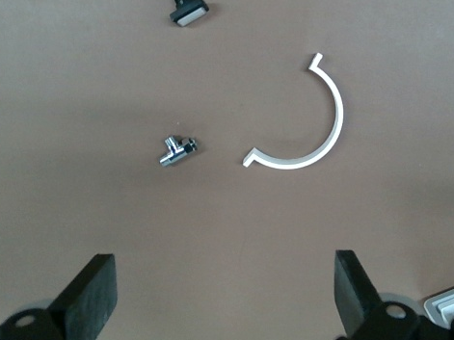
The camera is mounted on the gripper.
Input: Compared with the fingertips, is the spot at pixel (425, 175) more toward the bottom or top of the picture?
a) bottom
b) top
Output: b) top
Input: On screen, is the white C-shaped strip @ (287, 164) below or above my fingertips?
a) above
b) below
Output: a) above
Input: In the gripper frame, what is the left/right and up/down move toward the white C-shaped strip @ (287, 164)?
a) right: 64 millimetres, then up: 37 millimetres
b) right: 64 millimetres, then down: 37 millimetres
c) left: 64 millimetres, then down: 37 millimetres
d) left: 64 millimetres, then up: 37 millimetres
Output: b) right: 64 millimetres, then down: 37 millimetres
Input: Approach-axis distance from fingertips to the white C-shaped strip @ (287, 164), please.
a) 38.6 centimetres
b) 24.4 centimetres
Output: a) 38.6 centimetres
